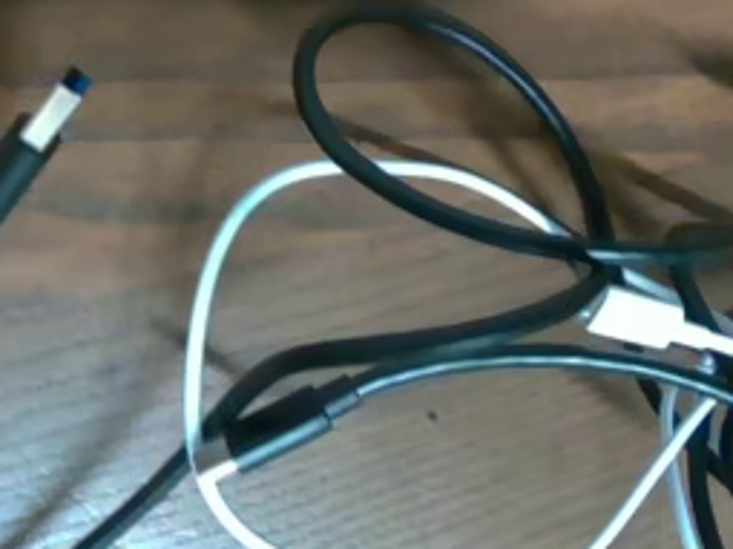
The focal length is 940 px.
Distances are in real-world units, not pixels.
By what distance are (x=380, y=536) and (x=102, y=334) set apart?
82mm

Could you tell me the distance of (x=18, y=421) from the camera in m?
0.201

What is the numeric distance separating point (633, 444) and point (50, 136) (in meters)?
0.170

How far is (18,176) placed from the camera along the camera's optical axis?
16.4 cm

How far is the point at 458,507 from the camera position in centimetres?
23.6

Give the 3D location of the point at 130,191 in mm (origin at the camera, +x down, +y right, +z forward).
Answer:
(-18, -50, 204)

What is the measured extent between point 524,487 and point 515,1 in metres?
0.125

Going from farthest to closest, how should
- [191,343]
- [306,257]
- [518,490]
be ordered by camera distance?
[518,490] → [306,257] → [191,343]

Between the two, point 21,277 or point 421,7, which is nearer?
point 21,277

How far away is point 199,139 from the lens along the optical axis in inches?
8.21

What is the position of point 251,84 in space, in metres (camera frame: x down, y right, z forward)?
(-0.042, -0.025, 0.211)

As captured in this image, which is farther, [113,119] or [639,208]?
[639,208]

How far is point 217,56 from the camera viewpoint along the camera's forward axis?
0.683 feet

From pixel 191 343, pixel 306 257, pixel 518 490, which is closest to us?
pixel 191 343

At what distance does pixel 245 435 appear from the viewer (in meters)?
0.169

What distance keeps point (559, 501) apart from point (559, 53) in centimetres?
11.8

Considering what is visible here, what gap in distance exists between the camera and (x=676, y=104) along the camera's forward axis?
249mm

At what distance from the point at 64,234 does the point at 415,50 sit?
0.295ft

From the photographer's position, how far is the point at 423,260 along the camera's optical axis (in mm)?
228

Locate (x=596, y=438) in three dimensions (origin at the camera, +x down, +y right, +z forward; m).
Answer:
(0.044, 0.062, 0.248)

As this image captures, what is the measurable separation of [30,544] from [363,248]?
0.096m

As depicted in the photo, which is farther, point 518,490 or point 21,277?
point 518,490

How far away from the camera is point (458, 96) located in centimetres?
22.7
